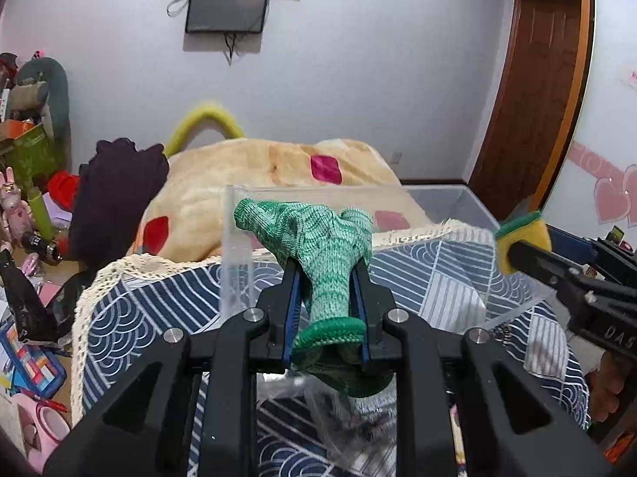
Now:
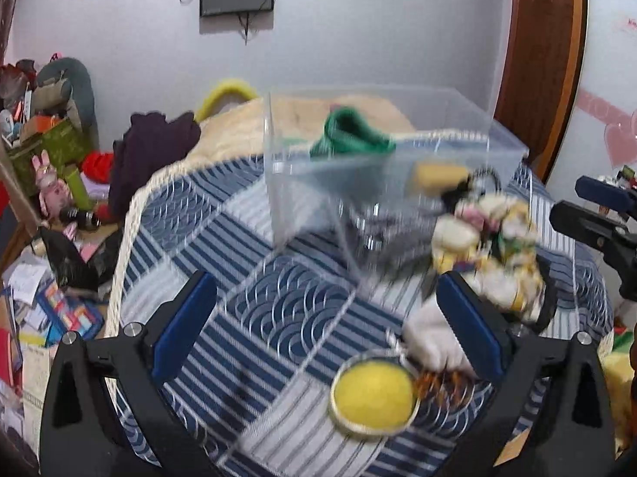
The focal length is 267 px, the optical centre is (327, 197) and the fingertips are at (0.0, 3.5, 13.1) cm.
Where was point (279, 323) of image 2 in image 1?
out of view
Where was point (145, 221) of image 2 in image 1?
[93, 350]
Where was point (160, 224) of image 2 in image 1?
[109, 361]
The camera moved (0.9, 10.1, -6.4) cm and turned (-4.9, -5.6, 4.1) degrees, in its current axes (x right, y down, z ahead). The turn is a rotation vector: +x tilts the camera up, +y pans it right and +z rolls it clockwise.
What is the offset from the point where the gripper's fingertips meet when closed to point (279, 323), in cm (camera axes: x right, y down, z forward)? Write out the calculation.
Match in image 1: out of view, so can't triangulate
Estimated depth ~ 16.9 cm
Right of the camera ~ -3.3 cm
Down from the camera ~ 8.7 cm
From the fingertips = (right, down, depth) - fingertips = (-3.3, 8.7, 16.9) - (0.0, 3.5, 13.1) = (-3.3, 5.2, 3.8) cm
Would closing now pinch that exact spot? no
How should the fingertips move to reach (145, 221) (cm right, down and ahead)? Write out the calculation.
Match in image 1: (93, 350)
Lens distortion: too large to triangulate
Estimated depth ~ 22.0 cm
Right of the camera ~ -18.0 cm
Down from the camera ~ 2.4 cm
From the fingertips = (right, down, depth) - fingertips = (-18.0, 2.4, 22.0) - (0.0, 3.5, 13.1) = (-18.0, -1.1, 8.9) cm
Would closing now pinch that exact spot? no
